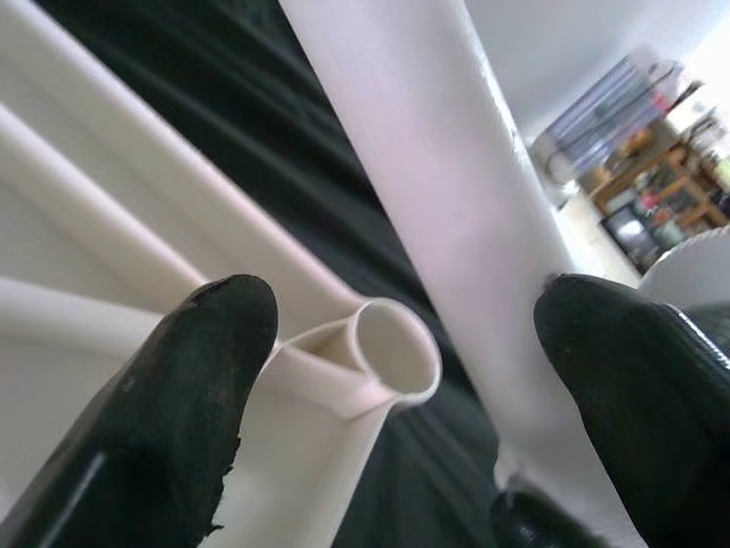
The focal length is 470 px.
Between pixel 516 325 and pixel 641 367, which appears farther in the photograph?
pixel 516 325

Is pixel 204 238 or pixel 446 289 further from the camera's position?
pixel 204 238

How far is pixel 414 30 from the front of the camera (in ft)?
0.29

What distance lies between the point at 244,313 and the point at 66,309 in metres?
0.14

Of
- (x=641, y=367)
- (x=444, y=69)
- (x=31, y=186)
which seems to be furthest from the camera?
(x=31, y=186)

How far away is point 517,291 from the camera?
103mm

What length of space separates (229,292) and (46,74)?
242 millimetres

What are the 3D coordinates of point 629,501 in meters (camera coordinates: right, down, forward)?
(0.039, 0.035, 0.069)

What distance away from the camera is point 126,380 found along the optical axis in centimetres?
6.2

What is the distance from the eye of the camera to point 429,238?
0.11 meters

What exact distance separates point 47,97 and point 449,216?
0.24m

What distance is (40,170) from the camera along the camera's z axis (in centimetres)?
21.4

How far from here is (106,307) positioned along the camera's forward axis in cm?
19.2

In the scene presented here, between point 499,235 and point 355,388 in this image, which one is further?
point 355,388

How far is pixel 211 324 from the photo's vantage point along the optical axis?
2.89 inches

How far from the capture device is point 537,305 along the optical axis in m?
0.10

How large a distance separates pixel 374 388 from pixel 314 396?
0.03 m

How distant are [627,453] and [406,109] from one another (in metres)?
0.07

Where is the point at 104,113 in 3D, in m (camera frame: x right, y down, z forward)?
(-0.146, -0.088, 0.255)

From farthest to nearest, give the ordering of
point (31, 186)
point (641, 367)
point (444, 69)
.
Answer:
1. point (31, 186)
2. point (444, 69)
3. point (641, 367)

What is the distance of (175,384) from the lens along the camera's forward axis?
0.06 metres

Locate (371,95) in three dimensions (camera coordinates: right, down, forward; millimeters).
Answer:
(1, -38, 100)

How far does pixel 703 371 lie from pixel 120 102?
293mm
